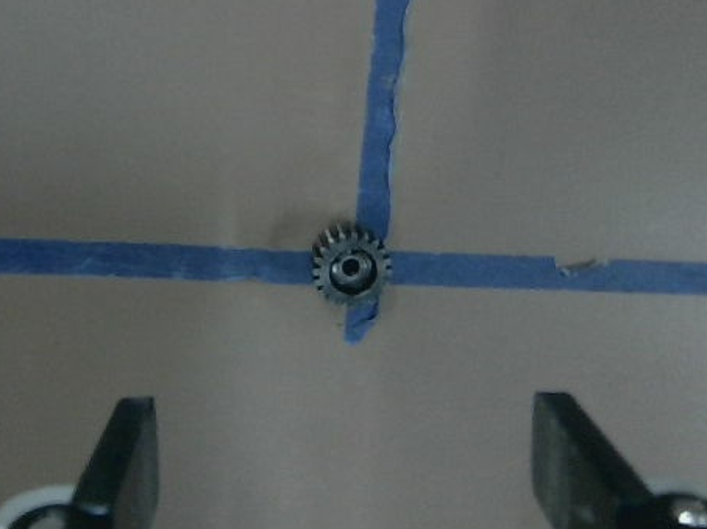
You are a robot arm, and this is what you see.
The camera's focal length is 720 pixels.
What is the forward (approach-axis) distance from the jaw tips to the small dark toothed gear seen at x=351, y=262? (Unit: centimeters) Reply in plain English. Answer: For the fingertips to be even with the small dark toothed gear seen at x=351, y=262, the arm must advance 4.3 cm.
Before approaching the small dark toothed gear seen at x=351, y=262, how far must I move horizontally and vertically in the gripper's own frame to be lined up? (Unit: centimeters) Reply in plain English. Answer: In the gripper's own frame, pointing the fingers straight at the small dark toothed gear seen at x=351, y=262 calls for a shift of 0.6 cm to the right and 2.4 cm up.
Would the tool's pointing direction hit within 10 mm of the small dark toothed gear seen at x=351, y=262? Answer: no
